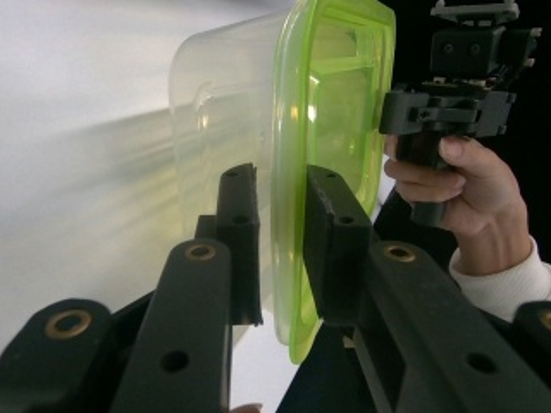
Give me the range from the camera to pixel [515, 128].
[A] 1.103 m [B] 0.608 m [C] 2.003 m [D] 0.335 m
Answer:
A
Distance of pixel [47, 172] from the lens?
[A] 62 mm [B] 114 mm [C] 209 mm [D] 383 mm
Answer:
B
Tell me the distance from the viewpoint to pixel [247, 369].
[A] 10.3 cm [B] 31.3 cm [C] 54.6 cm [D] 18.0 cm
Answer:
D
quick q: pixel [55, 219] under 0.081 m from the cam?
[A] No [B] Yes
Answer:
A
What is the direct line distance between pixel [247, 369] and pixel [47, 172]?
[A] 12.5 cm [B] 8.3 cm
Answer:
A
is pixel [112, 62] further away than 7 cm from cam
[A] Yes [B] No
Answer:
A
